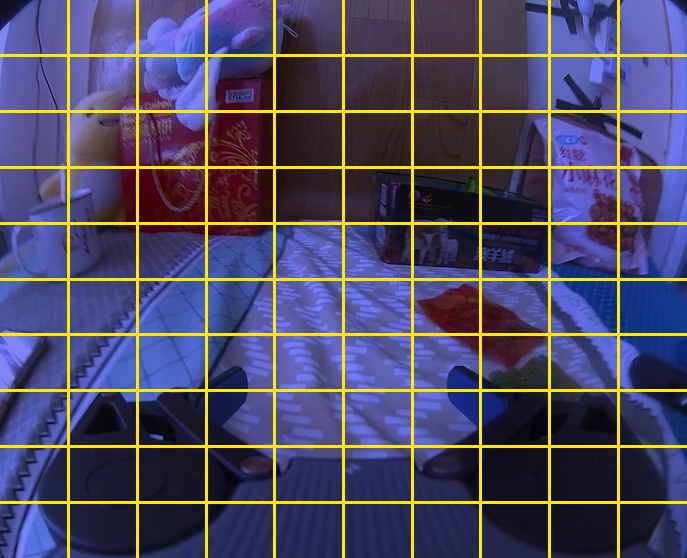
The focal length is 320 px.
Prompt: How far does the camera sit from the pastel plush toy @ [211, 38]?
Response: That's 0.225 metres.

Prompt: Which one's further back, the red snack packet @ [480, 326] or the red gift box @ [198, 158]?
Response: The red gift box is farther.

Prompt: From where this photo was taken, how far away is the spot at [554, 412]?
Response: The depth is 0.077 metres.

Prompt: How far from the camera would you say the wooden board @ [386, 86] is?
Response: That's 0.364 metres.

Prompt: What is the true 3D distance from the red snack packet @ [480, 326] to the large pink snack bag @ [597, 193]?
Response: Roughly 0.313 metres in a straight line.

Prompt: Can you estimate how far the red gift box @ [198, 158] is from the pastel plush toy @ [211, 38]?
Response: 0.146 metres or so.

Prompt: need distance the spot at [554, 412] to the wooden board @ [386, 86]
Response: approx 0.427 metres

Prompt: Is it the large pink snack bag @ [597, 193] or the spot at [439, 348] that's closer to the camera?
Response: The closer one is the spot at [439, 348].

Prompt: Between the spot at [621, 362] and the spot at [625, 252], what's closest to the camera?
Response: That's the spot at [621, 362].

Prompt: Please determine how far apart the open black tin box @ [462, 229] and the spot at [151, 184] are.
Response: roughly 0.375 metres

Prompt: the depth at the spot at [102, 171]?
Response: The depth is 0.307 metres.

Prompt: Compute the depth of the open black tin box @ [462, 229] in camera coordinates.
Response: The camera is 0.309 metres from the open black tin box @ [462, 229].

